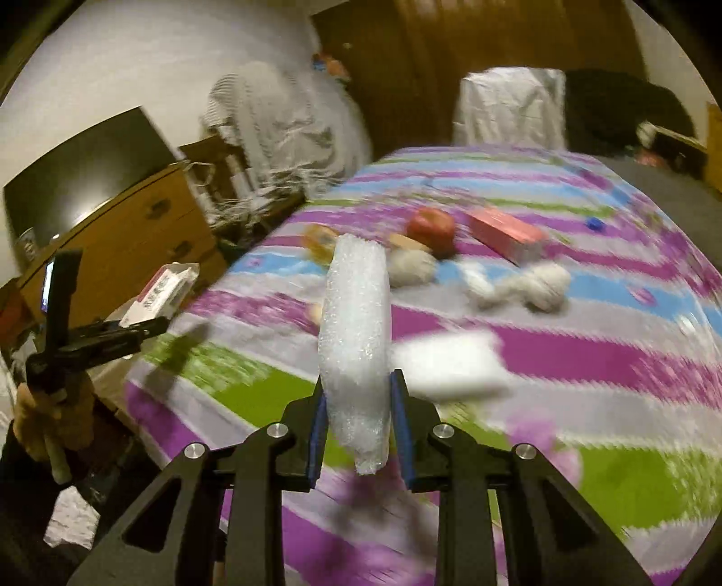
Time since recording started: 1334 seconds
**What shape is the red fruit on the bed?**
The red fruit is round.

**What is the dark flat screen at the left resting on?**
A brown wooden dresser

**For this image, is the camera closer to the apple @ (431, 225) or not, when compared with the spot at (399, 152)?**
Yes

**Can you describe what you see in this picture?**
My gripper is holding a white, foamy-looking item over a bed with a colorful striped cover and several small objects on it, while a person's hand holds another gripper device at the left.

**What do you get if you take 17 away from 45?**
It's 28

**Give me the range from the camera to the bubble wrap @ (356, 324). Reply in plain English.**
Measured from the camera, the bubble wrap @ (356, 324) is 11.8cm away.

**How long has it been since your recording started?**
It has been 1334 seconds since the recording started.

